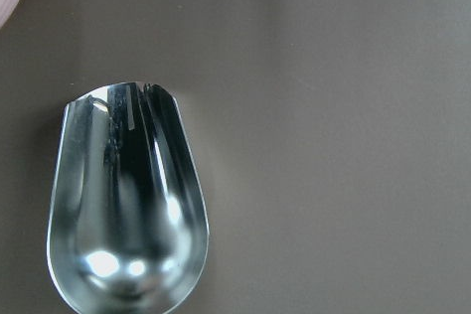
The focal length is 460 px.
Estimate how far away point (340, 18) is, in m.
0.313
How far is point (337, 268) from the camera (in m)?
0.321
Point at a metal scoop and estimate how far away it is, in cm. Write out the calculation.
Location: (126, 241)
Opposite edges: (50, 204), (206, 222)
Apparent size = sqrt((206 - 50)^2 + (222 - 204)^2) = 157 px
Physical size: about 9.5 cm
Distance from the camera = focal length * physical size / apparent size = 460 * 9.5 / 157 = 27.8 cm
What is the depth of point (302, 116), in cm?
31.5
